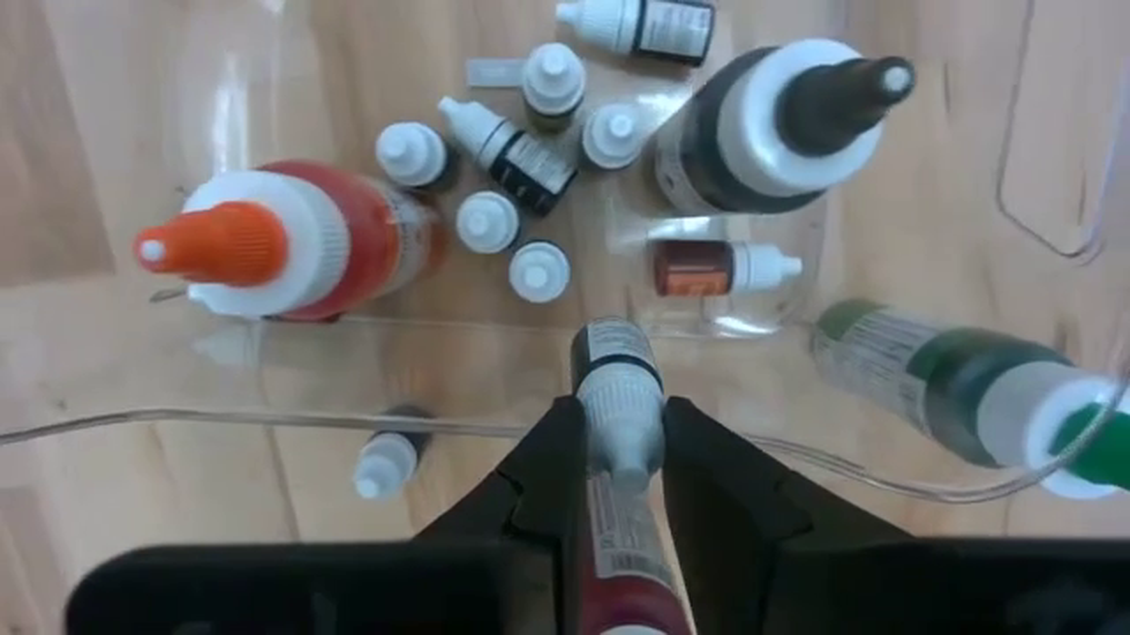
- Figure out the length of the small white-capped bottle at (x=523, y=164).
- 4.8 cm
- Is the small white-capped bottle at (x=523, y=164)'s width under 3.4 cm?
- yes
- how far is it the white cap at (x=488, y=223) to the small white-capped bottle at (x=523, y=164)
- 2.6 cm
- How much is the width of the white cap at (x=488, y=223)?
- 1.7 cm
